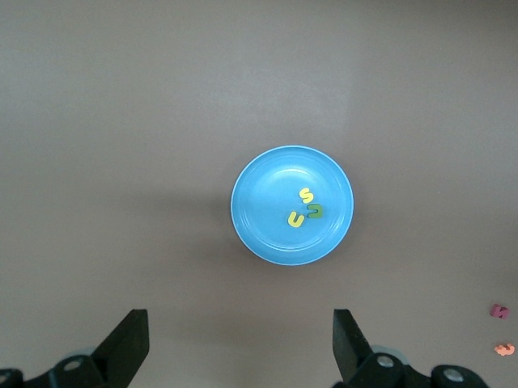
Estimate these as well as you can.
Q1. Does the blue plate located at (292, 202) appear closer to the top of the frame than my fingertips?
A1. Yes.

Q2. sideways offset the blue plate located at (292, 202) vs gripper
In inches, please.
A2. 2.4 inches right.

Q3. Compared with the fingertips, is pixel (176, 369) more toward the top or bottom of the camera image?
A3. Bottom.

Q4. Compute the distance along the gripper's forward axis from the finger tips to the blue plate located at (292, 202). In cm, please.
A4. 36.0 centimetres.

